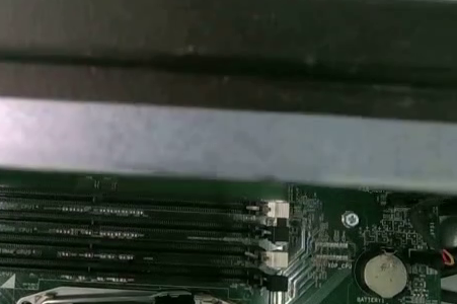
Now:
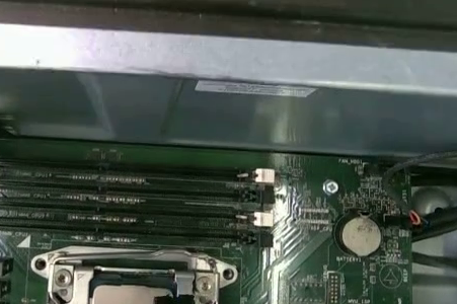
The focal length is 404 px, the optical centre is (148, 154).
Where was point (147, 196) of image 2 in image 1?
[146, 230]
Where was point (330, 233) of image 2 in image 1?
[350, 271]
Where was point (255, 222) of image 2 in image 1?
[268, 262]
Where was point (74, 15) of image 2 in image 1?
[26, 80]
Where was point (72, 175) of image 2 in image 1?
[62, 207]
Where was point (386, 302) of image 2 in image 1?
out of view
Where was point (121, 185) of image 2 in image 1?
[116, 219]
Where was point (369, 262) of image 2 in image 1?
out of view
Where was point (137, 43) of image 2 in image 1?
[126, 124]
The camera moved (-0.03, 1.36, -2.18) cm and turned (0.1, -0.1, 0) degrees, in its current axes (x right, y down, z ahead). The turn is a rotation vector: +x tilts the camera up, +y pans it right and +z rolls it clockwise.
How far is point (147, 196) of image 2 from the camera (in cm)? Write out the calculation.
Same point in image 1: (146, 230)
Lens distortion: small
Corrected for the turn = (146, 230) rotated by (-0.1, 0.1, 0) degrees = (147, 231)
Parallax in y = 231 − 196 = 35 px
Pixels from centre = 231 − 154 = 77 px
Depth = (focal length × move down − pixels from centre × move ahead) ÷ parallax = (404 × 1.36 − 77 × (-2.18)) ÷ 35 = (549.44 − (-167.86)) ÷ 35 = 717.3 ÷ 35 = 20.5 cm
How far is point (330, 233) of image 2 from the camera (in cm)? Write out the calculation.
Same point in image 1: (350, 271)
Lens distortion: small
Corrected for the turn = (350, 271) rotated by (-0.1, 0.1, 0) degrees = (351, 272)
Parallax in y = 272 − 233 = 39 px
Pixels from centre = 272 − 154 = 118 px
Depth = (focal length × move down − pixels from centre × move ahead) ÷ parallax = (404 × 1.36 − 118 × (-2.18)) ÷ 39 = (549.44 − (-257.24)) ÷ 39 = 806.68 ÷ 39 = 20.7 cm
